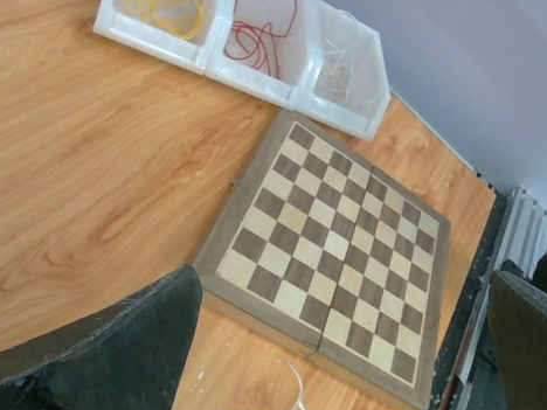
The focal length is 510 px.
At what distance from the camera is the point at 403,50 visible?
2.886ft

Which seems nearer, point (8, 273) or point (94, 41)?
point (8, 273)

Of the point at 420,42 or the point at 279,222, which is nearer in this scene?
the point at 279,222

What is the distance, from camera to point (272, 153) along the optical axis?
59.8 centimetres

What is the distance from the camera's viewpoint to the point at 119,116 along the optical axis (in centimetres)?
55.5

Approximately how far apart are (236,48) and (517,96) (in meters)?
0.477

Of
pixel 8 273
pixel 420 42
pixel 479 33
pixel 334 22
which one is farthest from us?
pixel 420 42

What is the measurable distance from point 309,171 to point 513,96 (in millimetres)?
446

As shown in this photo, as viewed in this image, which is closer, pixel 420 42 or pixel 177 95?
pixel 177 95

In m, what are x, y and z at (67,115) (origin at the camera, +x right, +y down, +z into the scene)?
(-0.198, -0.087, 0.526)

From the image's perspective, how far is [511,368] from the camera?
118 millimetres

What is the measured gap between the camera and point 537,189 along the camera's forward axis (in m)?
0.883

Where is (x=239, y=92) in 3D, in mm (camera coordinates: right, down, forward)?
(-41, -142, 660)

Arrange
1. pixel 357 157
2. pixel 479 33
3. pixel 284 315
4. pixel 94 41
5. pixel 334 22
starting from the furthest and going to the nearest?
pixel 479 33
pixel 334 22
pixel 357 157
pixel 94 41
pixel 284 315

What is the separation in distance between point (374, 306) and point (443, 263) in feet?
0.492

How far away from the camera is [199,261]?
480 mm

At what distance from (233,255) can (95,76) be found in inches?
9.67

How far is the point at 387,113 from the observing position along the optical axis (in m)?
0.801

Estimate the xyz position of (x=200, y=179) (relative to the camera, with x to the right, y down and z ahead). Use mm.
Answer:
(-76, -27, 562)

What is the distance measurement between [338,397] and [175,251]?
216mm

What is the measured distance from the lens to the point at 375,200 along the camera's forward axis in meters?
0.640

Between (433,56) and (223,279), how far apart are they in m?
0.595

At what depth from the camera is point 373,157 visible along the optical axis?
72.8 cm
